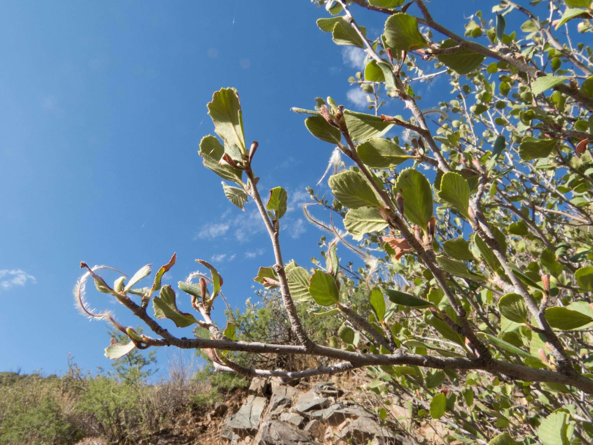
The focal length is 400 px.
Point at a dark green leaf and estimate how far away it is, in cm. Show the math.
Position in the image: (415, 196)
Endpoints: (406, 168), (425, 229)
Size in the image = √((425 - 406)² + (229 - 168)²) = 64 px
Actual size ≈ 2.2 cm
Depth = focal length · actual size / size in the image = 400 · 2.2 / 64 = 13.8 cm
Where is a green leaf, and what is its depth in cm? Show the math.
Position in the image: (228, 117)
Endpoints: (220, 89), (241, 152)
Size in the image = √((241 - 220)² + (152 - 89)²) = 66 px
Actual size ≈ 2.3 cm
Depth = focal length · actual size / size in the image = 400 · 2.3 / 66 = 13.9 cm
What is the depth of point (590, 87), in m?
0.182
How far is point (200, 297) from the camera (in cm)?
15.5
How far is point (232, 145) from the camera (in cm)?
14.1
